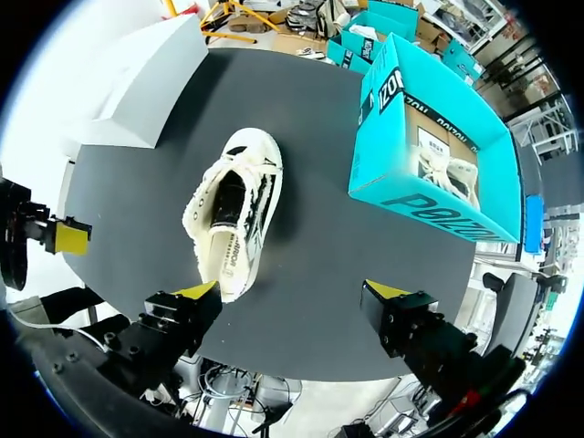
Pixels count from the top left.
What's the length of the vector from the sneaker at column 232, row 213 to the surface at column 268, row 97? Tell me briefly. About 24.7 cm, straight-line.
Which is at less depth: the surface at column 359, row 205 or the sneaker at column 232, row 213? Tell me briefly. The sneaker at column 232, row 213, I think.
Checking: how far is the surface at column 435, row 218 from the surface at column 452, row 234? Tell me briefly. Around 13.8 cm.
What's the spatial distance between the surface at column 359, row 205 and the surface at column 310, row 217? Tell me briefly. Looks like 8.7 cm.
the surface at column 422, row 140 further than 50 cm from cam no
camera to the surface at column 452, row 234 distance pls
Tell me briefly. 32.6 cm from the camera.
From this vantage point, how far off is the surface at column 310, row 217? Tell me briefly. Its depth is about 30.7 cm.
